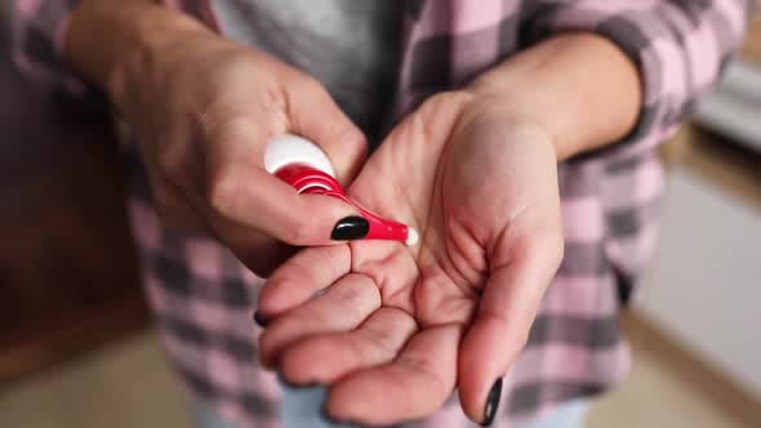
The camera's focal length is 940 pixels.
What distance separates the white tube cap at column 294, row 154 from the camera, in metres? The depth is 0.306 metres.
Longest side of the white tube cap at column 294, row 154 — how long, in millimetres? Approximately 21 millimetres.
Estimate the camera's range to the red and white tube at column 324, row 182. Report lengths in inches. Roughly 11.8 inches from the viewpoint.
